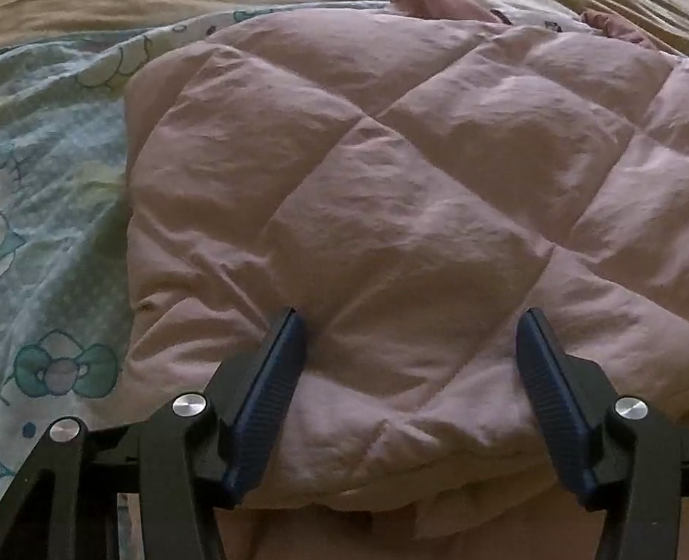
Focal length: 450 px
In this photo, does pixel (110, 341) lie less than 38 cm from the point the shot was taken from?
(1) No
(2) Yes
2
In this photo, does pixel (185, 418) lie less than 4 cm from the point the shot was taken from?
(1) Yes
(2) No
2
In this photo, does pixel (546, 436) lie less than 5 cm from the point the shot was taken from?
(1) Yes
(2) No
2
In this photo, does pixel (271, 499) lie less than 13 cm from the point the shot was taken from?
(1) Yes
(2) No
1
In this photo, does pixel (211, 424) lie less than 4 cm from the point the shot was taken from?
(1) Yes
(2) No
2
In this photo, does pixel (254, 365) lie less than 6 cm from the point the shot was taken from?
(1) Yes
(2) No
2
